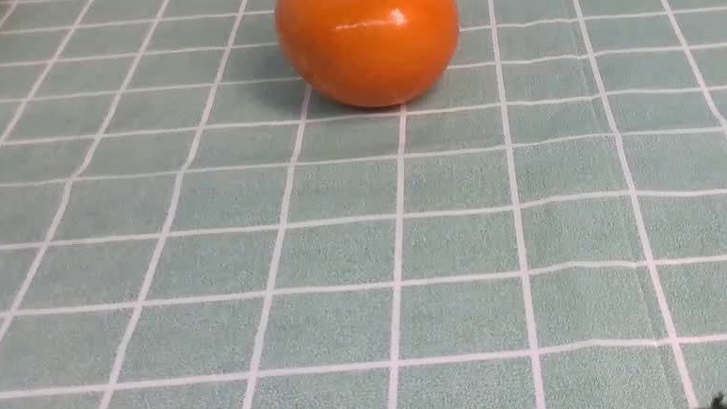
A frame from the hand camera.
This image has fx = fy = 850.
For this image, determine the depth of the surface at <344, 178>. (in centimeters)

38.3 cm, roughly.

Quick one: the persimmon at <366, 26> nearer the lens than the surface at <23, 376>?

nope

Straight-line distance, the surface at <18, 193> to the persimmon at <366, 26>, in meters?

It's about 0.172 m.

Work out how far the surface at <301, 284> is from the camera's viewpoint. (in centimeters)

It's roughly 33.4 cm from the lens.

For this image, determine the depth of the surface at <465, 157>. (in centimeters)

Maybe 38.2 cm.

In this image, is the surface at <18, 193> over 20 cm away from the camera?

yep

